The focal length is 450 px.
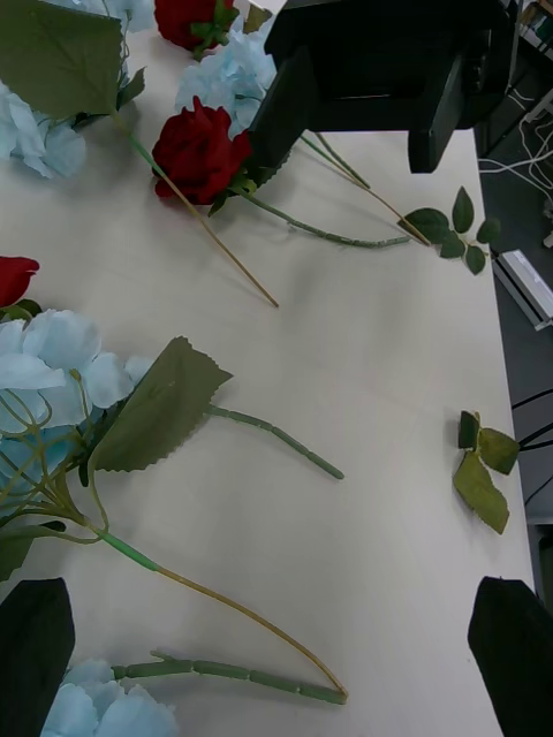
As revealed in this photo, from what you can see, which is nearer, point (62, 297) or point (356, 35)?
point (356, 35)

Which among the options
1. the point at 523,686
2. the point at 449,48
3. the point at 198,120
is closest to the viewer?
the point at 523,686

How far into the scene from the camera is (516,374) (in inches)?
79.84

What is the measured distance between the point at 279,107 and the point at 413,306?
295 mm

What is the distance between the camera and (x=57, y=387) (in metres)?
0.231

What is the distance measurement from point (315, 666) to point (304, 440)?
14.2cm

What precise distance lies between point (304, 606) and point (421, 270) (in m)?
0.379

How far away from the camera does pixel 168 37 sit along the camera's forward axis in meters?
0.516

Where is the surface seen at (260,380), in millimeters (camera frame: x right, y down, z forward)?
(-10, 9, 345)

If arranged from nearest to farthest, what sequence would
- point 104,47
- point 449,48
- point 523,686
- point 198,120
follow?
point 523,686 → point 449,48 → point 104,47 → point 198,120

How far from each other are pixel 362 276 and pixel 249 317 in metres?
0.151

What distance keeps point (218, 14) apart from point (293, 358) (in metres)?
0.410

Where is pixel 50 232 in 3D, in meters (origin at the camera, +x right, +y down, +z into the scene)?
(-0.164, -0.100, 0.328)

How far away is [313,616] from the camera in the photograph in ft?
0.910

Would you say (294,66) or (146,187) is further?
(146,187)

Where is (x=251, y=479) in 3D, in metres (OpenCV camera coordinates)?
(-0.015, 0.074, 0.303)

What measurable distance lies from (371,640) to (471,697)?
0.083 metres

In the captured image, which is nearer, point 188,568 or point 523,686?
point 523,686

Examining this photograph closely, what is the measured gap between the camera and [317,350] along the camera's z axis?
38.4 centimetres

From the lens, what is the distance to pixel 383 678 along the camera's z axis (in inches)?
10.90

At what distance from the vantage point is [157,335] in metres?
0.325

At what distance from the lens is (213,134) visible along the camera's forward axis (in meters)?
0.359

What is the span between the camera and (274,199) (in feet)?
1.507
